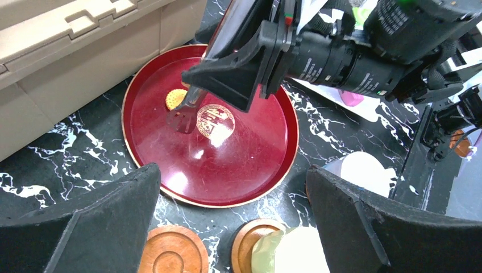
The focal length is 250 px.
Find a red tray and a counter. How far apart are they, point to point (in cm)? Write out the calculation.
Red tray: at (148, 128), depth ≈ 39.8 cm
Counter: at (74, 153), depth ≈ 35.4 cm
Offset across the image ≈ 10.1 cm
Depth offset = 39.8 - 35.4 = 4.4 cm
Total distance = sqrt(offset across the image^2 + depth offset^2) = sqrt(10.1^2 + 4.4^2) = 11.0 cm
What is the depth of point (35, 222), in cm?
6.2
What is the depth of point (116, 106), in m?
0.398
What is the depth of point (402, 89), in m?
0.244
